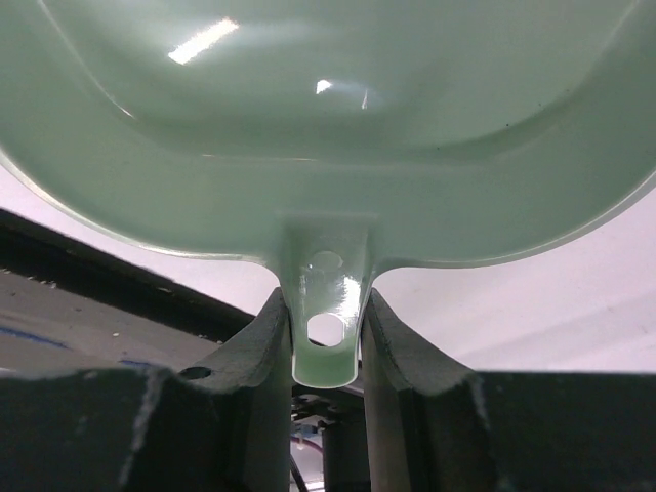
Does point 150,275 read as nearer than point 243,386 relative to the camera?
No

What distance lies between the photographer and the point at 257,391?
0.222 ft

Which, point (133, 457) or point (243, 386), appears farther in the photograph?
point (243, 386)

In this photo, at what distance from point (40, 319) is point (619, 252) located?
317 mm

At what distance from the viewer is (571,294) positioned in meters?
0.24

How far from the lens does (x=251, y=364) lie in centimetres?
7.9

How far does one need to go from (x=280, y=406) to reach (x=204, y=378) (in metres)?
0.03

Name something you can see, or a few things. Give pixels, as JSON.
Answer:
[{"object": "pale green dustpan", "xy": [328, 123]}]

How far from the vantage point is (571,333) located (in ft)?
0.95

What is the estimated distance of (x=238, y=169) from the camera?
5.11 inches

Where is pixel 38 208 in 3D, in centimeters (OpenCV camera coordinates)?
(-11.6, -1.3, 16.0)

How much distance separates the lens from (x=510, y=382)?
0.03 metres

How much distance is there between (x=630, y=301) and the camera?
0.26m

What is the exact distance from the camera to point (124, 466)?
0.106ft

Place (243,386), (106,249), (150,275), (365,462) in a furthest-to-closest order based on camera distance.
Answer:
(365,462), (150,275), (106,249), (243,386)

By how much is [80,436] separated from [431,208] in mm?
121

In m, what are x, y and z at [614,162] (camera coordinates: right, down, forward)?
(0.086, -0.024, 0.118)

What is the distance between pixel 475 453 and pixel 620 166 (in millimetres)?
117
